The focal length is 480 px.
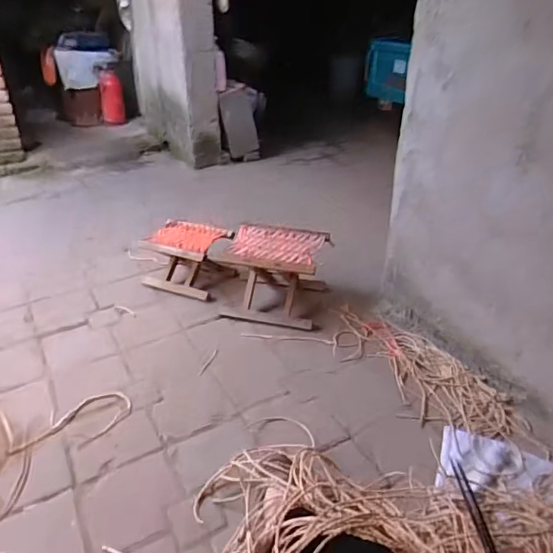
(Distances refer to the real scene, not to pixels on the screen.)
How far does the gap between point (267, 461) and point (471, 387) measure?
2.223 ft

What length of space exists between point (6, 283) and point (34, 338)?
428mm

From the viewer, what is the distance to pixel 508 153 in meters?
1.138

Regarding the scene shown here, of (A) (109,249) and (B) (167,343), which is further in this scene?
(A) (109,249)

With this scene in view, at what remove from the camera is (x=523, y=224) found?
1.167 meters

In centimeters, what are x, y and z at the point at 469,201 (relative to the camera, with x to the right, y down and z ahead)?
(51.5, -20.0, 127.8)

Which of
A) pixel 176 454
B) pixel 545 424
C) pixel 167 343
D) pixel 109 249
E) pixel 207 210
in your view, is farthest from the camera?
pixel 207 210

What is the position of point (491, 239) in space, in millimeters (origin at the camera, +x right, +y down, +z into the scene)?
(567, -99, 1265)

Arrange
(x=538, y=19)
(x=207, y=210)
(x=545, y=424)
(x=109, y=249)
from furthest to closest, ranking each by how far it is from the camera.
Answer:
(x=207, y=210)
(x=109, y=249)
(x=545, y=424)
(x=538, y=19)

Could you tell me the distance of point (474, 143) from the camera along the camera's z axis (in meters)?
1.210

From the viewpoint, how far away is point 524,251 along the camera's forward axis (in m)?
1.197

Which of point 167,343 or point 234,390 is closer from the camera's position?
point 234,390

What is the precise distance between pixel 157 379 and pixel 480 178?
3.400ft

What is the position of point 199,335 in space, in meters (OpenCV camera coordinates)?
(-0.250, 0.191, 1.563)

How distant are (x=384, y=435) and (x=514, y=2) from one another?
3.421 ft

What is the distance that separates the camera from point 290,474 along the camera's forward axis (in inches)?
37.87

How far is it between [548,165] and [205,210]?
70.74 inches

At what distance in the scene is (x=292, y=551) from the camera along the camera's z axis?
70.7 centimetres

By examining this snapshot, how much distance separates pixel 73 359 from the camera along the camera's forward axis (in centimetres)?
146.5

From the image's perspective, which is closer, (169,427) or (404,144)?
(169,427)

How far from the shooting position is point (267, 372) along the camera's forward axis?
1389mm

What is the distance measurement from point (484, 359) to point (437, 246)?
0.357m

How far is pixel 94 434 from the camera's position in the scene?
1198mm
